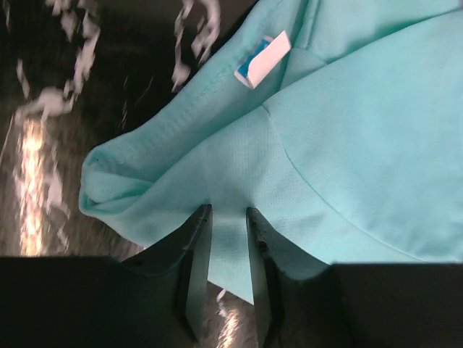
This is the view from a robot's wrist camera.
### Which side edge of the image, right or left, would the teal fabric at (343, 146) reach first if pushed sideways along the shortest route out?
right

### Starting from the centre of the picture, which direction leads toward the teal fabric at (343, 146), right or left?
right

